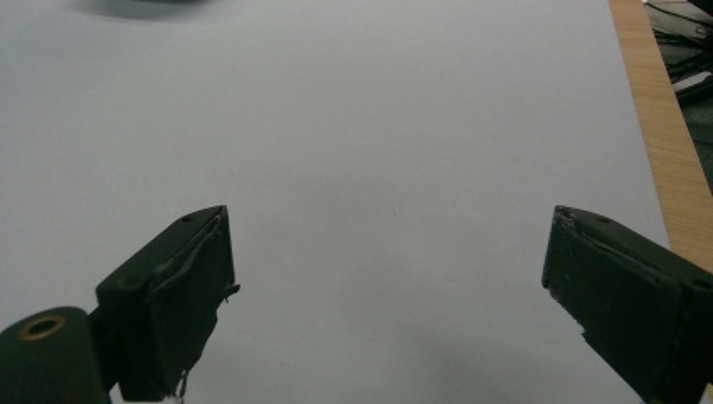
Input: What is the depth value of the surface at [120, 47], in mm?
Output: 273
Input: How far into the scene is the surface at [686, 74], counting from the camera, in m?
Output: 0.939
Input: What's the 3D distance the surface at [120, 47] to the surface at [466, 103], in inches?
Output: 10.1
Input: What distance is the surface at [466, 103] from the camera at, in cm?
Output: 21.6
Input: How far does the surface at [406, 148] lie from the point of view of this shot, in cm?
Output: 19.6
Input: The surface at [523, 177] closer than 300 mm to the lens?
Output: yes
